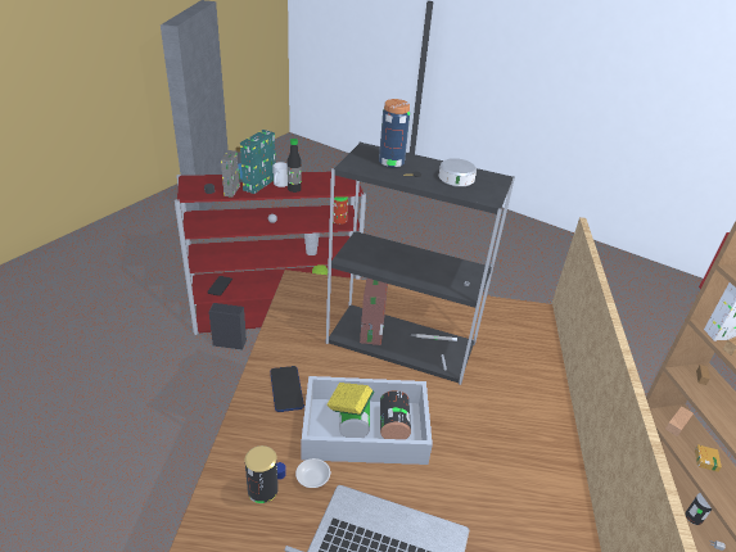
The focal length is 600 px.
Query: the camera and the can at pixel (261, 474) more than 3 m apart? (yes/no)
Result: No.
Query: I'd like the distance from the camera to the phone at pixel (287, 389).
Result: 1.56 m.
Query: Could you estimate how far the bowl at pixel (312, 473) is from the camera?
Result: 1.36 m.
